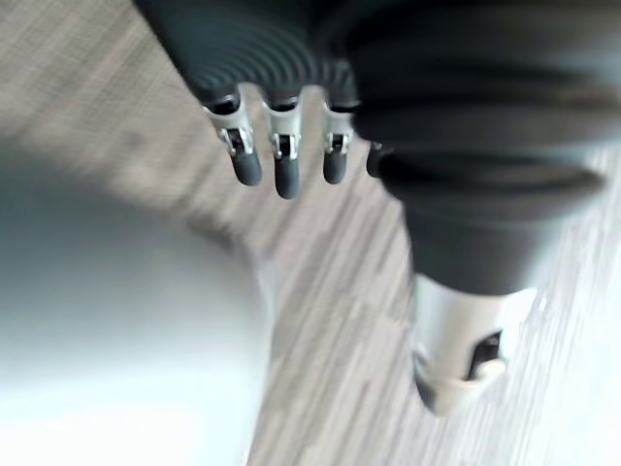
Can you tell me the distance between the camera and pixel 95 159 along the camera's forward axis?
492mm

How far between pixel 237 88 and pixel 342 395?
84.9cm

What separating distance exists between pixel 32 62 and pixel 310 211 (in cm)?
54.6

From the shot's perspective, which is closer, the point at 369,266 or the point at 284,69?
the point at 284,69

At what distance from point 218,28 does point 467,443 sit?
1.429 m

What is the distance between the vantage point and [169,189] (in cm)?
55.1

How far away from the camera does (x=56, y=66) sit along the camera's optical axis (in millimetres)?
464

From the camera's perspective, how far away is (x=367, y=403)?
84.3cm

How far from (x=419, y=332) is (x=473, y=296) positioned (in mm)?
23

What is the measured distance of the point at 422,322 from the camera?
0.260 feet

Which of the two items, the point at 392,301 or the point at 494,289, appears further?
the point at 392,301

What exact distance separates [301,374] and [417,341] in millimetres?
716

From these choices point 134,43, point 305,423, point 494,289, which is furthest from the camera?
point 305,423

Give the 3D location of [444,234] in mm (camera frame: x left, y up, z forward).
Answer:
(-26, 1, 61)

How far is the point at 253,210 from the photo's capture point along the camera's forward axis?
64.7 cm

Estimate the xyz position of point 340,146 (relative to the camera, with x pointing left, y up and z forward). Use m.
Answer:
(-0.011, 0.049, 0.154)

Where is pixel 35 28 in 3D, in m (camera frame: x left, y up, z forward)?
(0.439, 0.326, 0.447)

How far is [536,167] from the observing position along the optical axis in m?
0.053

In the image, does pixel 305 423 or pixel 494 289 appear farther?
pixel 305 423

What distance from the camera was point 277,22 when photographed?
62 millimetres

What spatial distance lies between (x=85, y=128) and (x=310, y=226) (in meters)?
0.466

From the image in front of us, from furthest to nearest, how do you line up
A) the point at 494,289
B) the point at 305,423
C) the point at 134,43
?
the point at 305,423, the point at 134,43, the point at 494,289

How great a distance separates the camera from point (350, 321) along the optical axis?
0.807 m
